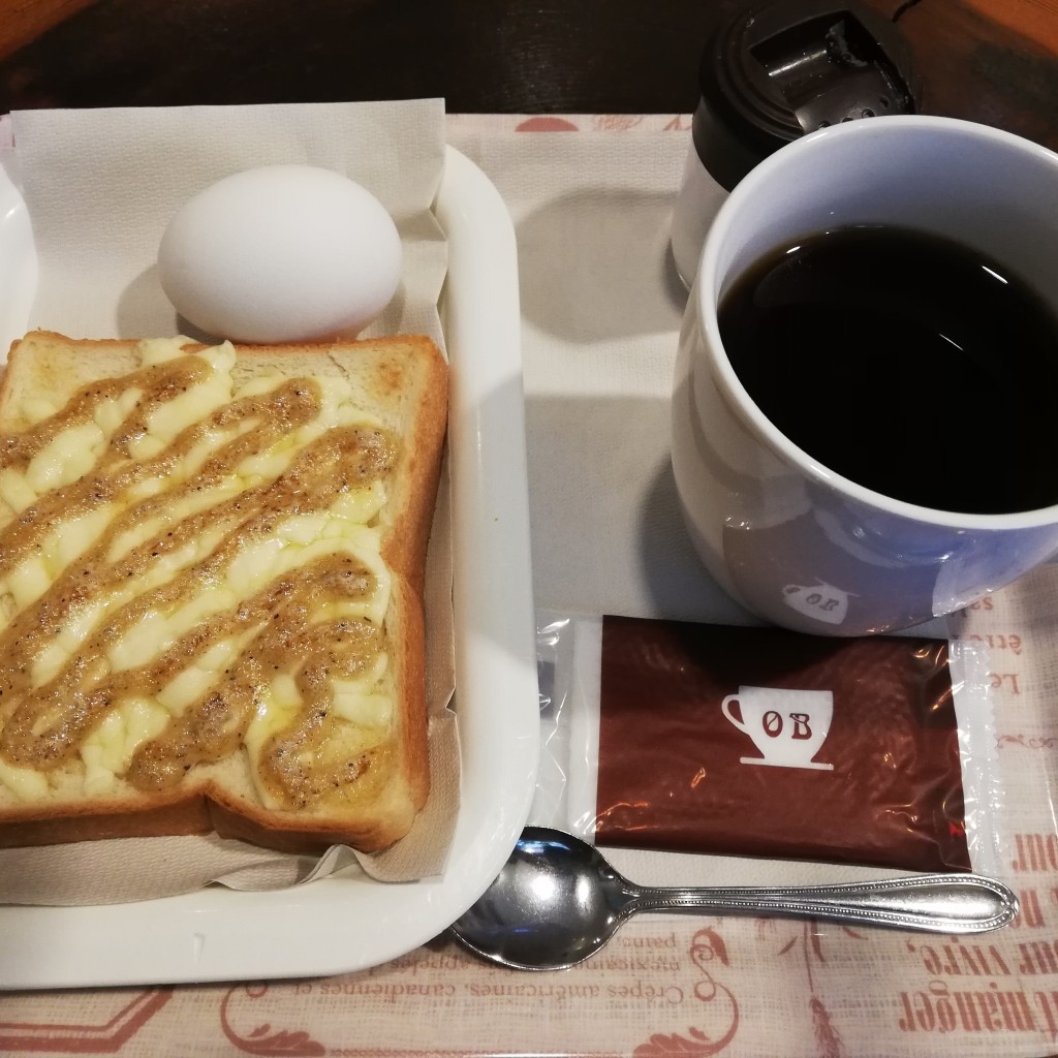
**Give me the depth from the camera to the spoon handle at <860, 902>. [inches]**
10.9 inches

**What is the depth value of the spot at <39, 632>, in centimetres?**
28.2 centimetres

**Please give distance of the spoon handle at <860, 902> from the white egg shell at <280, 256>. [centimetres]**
20.6 centimetres

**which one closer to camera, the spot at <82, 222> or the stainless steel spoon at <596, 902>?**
the stainless steel spoon at <596, 902>

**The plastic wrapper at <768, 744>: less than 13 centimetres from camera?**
no

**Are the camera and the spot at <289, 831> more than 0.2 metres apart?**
yes

